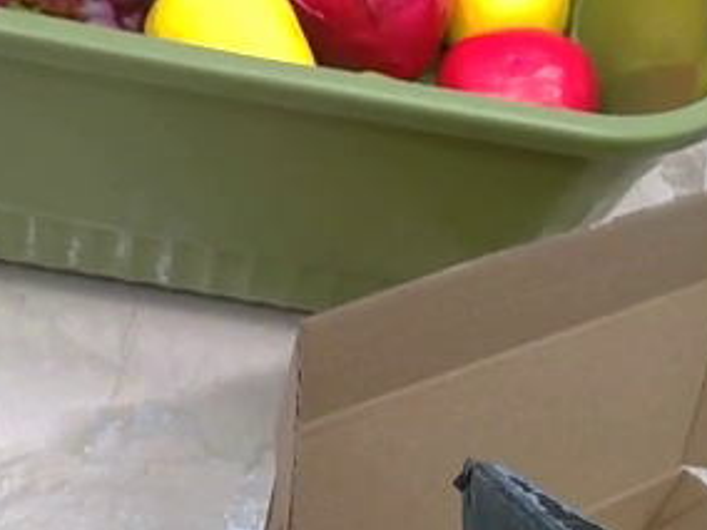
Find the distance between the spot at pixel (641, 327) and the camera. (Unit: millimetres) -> 324 mm
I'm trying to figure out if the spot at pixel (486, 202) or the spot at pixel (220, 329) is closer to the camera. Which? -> The spot at pixel (486, 202)
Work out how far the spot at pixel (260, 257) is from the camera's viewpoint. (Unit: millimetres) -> 383 mm
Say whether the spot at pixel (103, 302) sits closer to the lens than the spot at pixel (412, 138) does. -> No
